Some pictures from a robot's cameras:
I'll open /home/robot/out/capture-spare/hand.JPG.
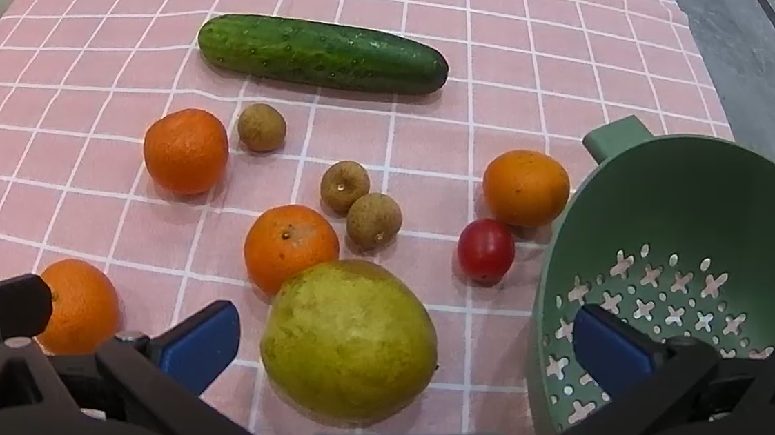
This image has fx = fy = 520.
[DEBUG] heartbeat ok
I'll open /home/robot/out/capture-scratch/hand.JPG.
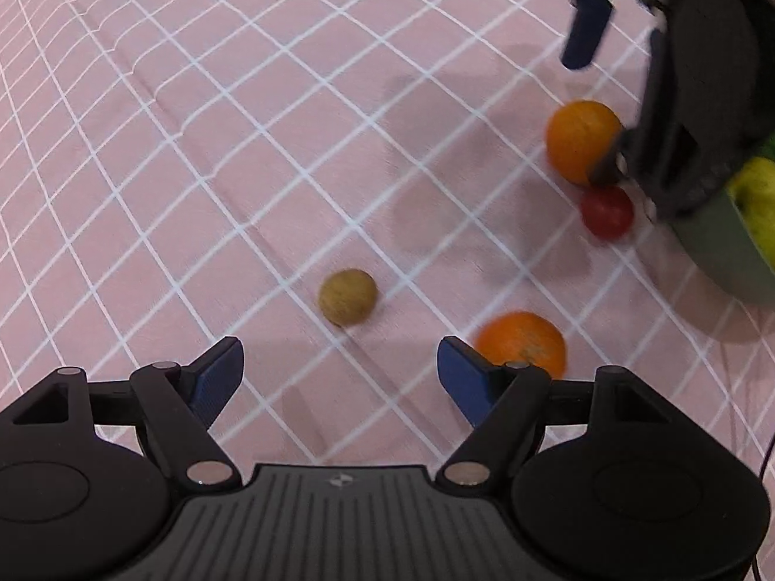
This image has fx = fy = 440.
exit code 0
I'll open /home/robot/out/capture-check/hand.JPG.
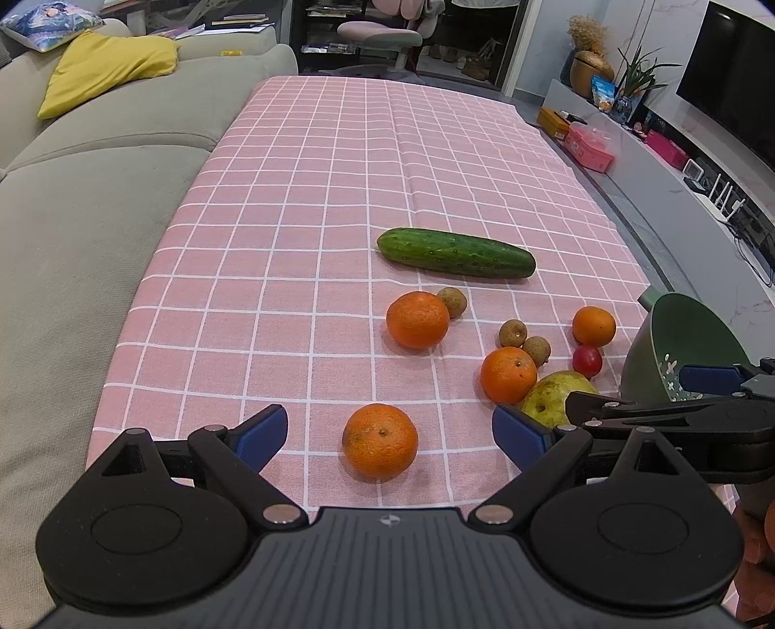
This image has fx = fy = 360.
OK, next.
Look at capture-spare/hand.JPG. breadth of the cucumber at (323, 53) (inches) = 1.5
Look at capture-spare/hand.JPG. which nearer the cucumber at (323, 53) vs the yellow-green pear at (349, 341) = yellow-green pear
